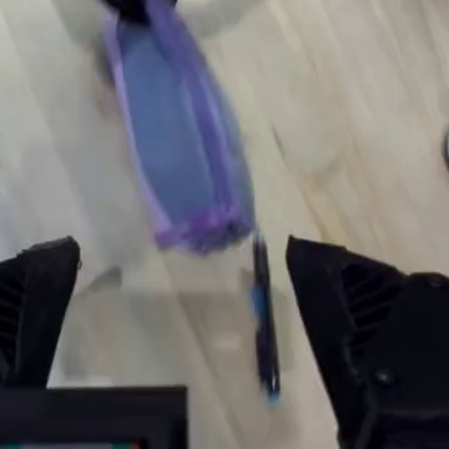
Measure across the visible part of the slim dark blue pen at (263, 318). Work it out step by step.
Real size ≈ 13.8 cm
Opposite edges: (256, 233), (271, 399)
Apparent size = sqrt((271 - 256)^2 + (399 - 233)^2) = 167 px
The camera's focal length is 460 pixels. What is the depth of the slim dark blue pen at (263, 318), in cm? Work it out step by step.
Distance = focal length * real size / apparent size = 460 * 13.8 / 167 = 38.0 cm
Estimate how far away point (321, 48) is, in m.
0.417
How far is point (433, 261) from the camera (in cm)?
40.9
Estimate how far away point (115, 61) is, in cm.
36.3
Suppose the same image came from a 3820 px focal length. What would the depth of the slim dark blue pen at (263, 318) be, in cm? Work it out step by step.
Distance = focal length * real size / apparent size = 3820 * 13.8 / 167 = 315.7 cm
